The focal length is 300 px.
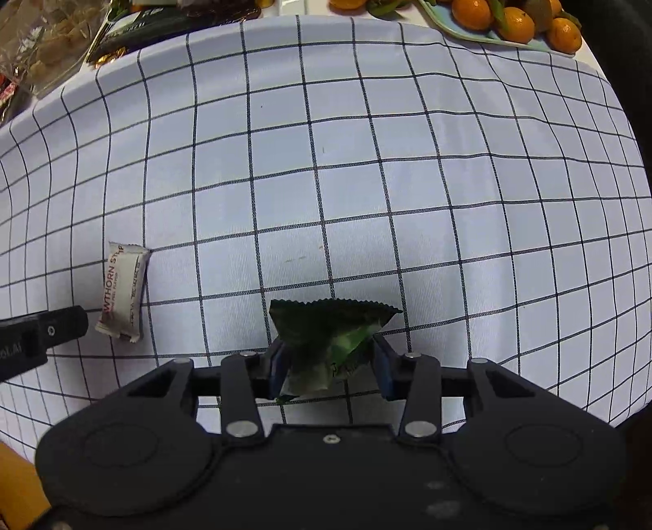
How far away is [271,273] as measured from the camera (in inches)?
7.13

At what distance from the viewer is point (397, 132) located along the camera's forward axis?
0.621ft

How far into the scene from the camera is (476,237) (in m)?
0.184

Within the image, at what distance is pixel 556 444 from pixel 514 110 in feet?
0.810

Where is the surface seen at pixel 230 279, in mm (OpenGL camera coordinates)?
(-63, -7, -181)

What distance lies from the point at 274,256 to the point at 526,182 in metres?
0.190

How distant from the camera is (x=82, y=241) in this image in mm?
181

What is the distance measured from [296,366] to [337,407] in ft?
0.230

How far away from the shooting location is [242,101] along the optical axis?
19.0cm

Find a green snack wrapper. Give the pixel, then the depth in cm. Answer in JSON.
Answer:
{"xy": [326, 334], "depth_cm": 12.6}

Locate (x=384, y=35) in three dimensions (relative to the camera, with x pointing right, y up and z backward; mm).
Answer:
(41, 184, -187)

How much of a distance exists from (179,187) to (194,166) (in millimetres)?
18

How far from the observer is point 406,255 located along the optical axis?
18.3 centimetres

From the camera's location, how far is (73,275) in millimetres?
178

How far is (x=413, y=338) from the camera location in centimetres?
17.9
